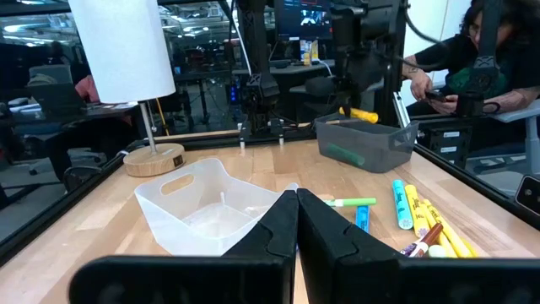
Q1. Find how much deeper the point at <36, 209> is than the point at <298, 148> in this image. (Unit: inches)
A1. 58.3 inches.

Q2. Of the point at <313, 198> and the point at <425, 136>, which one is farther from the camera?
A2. The point at <425, 136>.

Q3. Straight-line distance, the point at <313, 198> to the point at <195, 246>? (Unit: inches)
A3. 9.9 inches.

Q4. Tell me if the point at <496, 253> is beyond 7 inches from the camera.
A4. Yes.

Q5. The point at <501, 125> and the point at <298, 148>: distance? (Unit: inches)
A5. 46.9 inches.

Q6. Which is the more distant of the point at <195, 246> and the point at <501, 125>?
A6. The point at <501, 125>.

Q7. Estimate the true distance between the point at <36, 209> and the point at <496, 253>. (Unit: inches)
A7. 113.9 inches.

